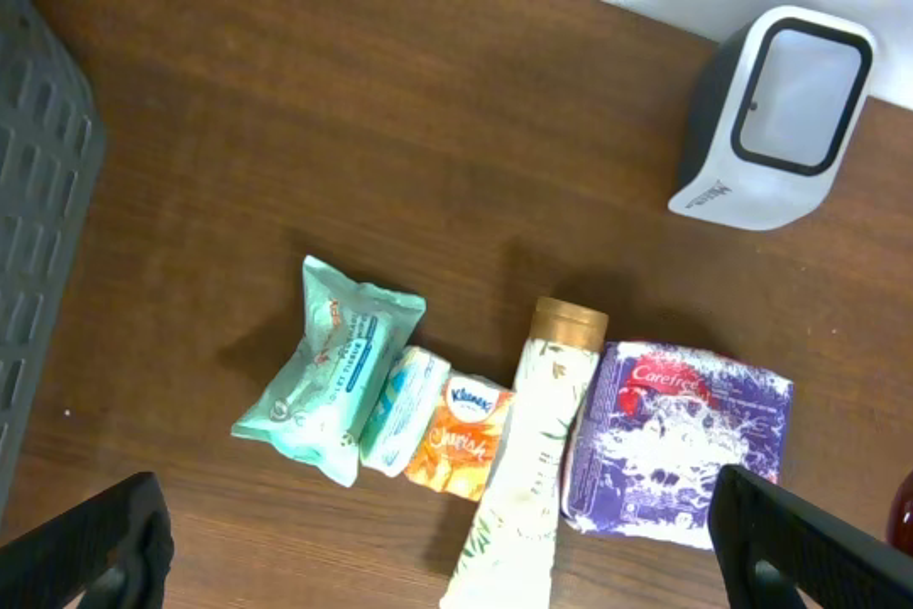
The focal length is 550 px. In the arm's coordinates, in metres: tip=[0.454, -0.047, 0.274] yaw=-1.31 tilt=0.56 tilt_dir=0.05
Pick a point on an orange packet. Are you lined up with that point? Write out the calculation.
Orange packet: pixel (459, 447)
Going straight down, the gripper lands at: (389, 398)
Gap right in the image ≈ 0.044 m
Gap up in the image ≈ -0.032 m
Image right, in the arm's axes = (cos(yaw), sin(yaw)) = (cos(-1.31), sin(-1.31)) = (0.258, -0.966)
Image up, in the arm's axes = (-sin(yaw), cos(yaw)) = (0.966, 0.258)
Move = gap right × image right + gap up × image up = 0.044 × (0.258, -0.966) + (-0.032) × (0.966, 0.258) = (-0.020, -0.051) m
New position = tip + move = (0.454, -0.047) + (-0.020, -0.051) = (0.434, -0.098) m
Distance to move = √((-0.020)² + (-0.051)²) = 0.055 m
Lined up (within 0.02 m)? 0.055 ≥ 0.02, so no
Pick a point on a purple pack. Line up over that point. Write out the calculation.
Purple pack: pixel (687, 411)
Going straight down, the gripper lands at: (389, 398)
Gap right in the image ≈ 0.181 m
Gap up in the image ≈ -0.007 m
Image right, in the arm's axes = (cos(yaw), sin(yaw)) = (cos(-1.31), sin(-1.31)) = (0.258, -0.966)
Image up, in the arm's axes = (-sin(yaw), cos(yaw)) = (0.966, 0.258)
Move = gap right × image right + gap up × image up = 0.181 × (0.258, -0.966) + (-0.007) × (0.966, 0.258) = (0.040, -0.177) m
New position = tip + move = (0.454, -0.047) + (0.040, -0.177) = (0.494, -0.224) m
Distance to move = √(0.040² + (-0.177)²) = 0.181 m
Lined up before moving (within 0.02 m)? 0.181 ≥ 0.02, so no
